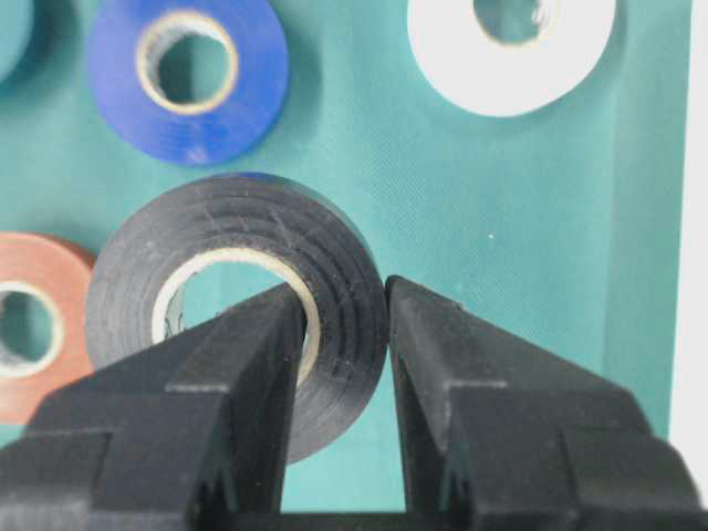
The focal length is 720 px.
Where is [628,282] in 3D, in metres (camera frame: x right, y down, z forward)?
(0.113, 0.002, 0.292)

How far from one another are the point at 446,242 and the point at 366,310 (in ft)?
0.444

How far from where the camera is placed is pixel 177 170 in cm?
28.5

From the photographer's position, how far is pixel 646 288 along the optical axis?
29.2cm

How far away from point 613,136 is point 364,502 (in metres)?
0.180

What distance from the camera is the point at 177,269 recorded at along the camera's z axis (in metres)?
0.157

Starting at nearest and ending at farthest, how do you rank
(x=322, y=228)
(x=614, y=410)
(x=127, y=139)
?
(x=614, y=410)
(x=322, y=228)
(x=127, y=139)

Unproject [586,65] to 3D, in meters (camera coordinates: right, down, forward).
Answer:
(0.087, -0.078, 0.265)

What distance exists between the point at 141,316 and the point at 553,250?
0.607 ft

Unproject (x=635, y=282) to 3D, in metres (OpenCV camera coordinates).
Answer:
(0.116, 0.002, 0.292)

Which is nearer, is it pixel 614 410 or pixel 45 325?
pixel 614 410

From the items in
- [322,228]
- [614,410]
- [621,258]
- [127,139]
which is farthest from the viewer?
[621,258]

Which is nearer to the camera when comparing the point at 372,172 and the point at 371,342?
the point at 371,342

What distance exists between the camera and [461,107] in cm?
28.4

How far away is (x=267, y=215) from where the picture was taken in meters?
0.156

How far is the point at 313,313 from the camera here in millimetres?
159

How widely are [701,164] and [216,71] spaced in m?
0.181

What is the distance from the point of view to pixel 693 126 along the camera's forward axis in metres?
0.248

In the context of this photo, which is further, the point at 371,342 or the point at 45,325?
the point at 45,325

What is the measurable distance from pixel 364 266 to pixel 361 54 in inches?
5.86

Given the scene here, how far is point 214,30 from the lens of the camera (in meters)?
0.265

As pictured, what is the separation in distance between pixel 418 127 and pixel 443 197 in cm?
2.9

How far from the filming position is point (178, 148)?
267 millimetres
